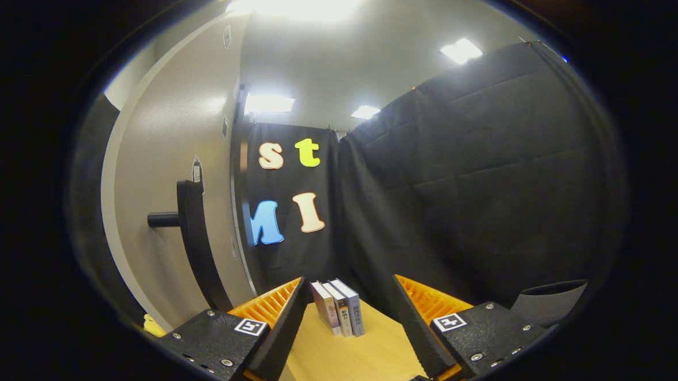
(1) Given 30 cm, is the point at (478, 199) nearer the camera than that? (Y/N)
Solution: N
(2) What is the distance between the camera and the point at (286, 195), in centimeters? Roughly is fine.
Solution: about 132 cm
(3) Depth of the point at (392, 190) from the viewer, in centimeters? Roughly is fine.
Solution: about 102 cm
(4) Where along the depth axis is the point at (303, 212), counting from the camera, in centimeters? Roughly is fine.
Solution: about 132 cm
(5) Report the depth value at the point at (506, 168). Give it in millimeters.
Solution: about 441 mm
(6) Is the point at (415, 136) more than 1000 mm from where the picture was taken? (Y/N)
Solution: N
